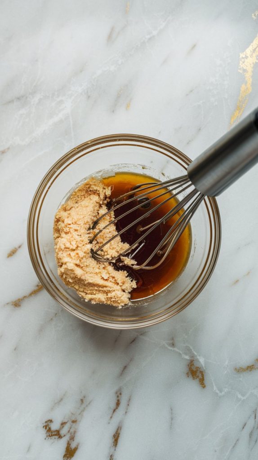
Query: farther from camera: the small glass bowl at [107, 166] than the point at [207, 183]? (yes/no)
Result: Yes.
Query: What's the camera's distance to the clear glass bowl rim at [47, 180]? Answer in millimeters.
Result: Approximately 531 millimeters.
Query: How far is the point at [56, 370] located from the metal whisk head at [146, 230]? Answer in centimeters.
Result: Approximately 15.3 centimeters.
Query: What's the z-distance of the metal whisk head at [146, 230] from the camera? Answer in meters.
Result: Approximately 0.544 meters.
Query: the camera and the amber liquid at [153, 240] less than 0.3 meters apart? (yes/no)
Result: No.
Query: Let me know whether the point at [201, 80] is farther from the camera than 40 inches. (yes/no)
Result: No.
